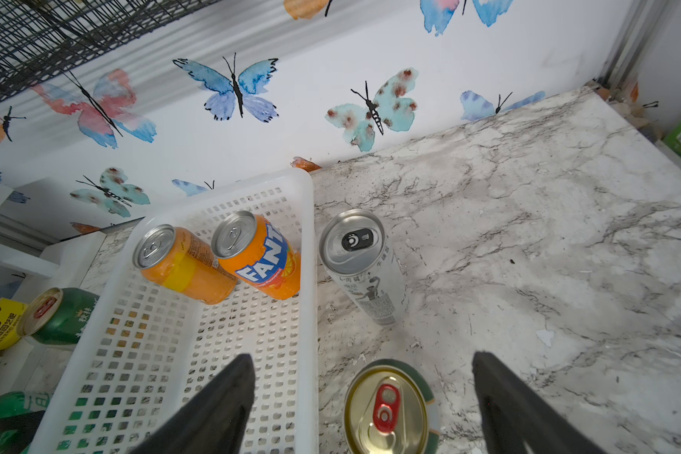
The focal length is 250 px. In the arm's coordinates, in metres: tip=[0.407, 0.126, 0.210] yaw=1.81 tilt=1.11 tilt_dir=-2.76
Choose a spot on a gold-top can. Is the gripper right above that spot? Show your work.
Gold-top can: at (392, 410)
Going straight down, the gripper lands at: (394, 392)
Offset right in the image ≈ -0.003 m
Offset up in the image ≈ -0.009 m
Image right, in the arm's axes = (cos(yaw), sin(yaw)) = (cos(1.81), sin(1.81)) = (-0.237, 0.972)
Image up, in the arm's axes = (-sin(yaw), cos(yaw)) = (-0.972, -0.237)
Move = offset right · image right + offset up · image up = -0.003 · (-0.237, 0.972) + (-0.009) · (-0.972, -0.237) = (0.009, -0.001) m
New position = tip + move = (0.407, 0.126) + (0.009, -0.001) = (0.416, 0.125) m
Length of the move = √(0.009² + (-0.001)²) = 0.009 m
Lined up (within 0.02 m)? 0.009 < 0.02, so yes
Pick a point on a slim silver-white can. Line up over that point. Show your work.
Slim silver-white can: at (356, 251)
Going straight down, the gripper lands at: (394, 392)
Offset right in the image ≈ -0.018 m
Offset up in the image ≈ 0.083 m
Image right, in the arm's axes = (cos(yaw), sin(yaw)) = (cos(1.81), sin(1.81)) = (-0.237, 0.972)
Image up, in the arm's axes = (-sin(yaw), cos(yaw)) = (-0.972, -0.237)
Move = offset right · image right + offset up · image up = -0.018 · (-0.237, 0.972) + 0.083 · (-0.972, -0.237) = (-0.076, -0.037) m
New position = tip + move = (0.407, 0.126) + (-0.076, -0.037) = (0.331, 0.089) m
Length of the move = √((-0.076)² + (-0.037)²) = 0.085 m
Lined up before moving (within 0.02 m)? 0.085 ≥ 0.02, so no
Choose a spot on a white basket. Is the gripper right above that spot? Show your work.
White basket: at (157, 342)
Going straight down, the gripper lands at: (394, 392)
Offset right in the image ≈ -0.303 m
Offset up in the image ≈ 0.057 m
Image right, in the arm's axes = (cos(yaw), sin(yaw)) = (cos(1.81), sin(1.81)) = (-0.237, 0.972)
Image up, in the arm's axes = (-sin(yaw), cos(yaw)) = (-0.972, -0.237)
Move = offset right · image right + offset up · image up = -0.303 · (-0.237, 0.972) + 0.057 · (-0.972, -0.237) = (0.016, -0.308) m
New position = tip + move = (0.407, 0.126) + (0.016, -0.308) = (0.423, -0.182) m
Length of the move = √(0.016² + (-0.308)²) = 0.308 m
Lined up (within 0.02 m)? 0.308 ≥ 0.02, so no
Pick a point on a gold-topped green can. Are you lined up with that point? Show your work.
Gold-topped green can: at (56, 316)
Going straight down, the gripper lands at: (394, 392)
Offset right in the image ≈ -0.378 m
Offset up in the image ≈ 0.073 m
Image right, in the arm's axes = (cos(yaw), sin(yaw)) = (cos(1.81), sin(1.81)) = (-0.237, 0.972)
Image up, in the arm's axes = (-sin(yaw), cos(yaw)) = (-0.972, -0.237)
Move = offset right · image right + offset up · image up = -0.378 · (-0.237, 0.972) + 0.073 · (-0.972, -0.237) = (0.019, -0.385) m
New position = tip + move = (0.407, 0.126) + (0.019, -0.385) = (0.426, -0.259) m
Length of the move = √(0.019² + (-0.385)²) = 0.385 m
Lined up (within 0.02 m)? 0.385 ≥ 0.02, so no
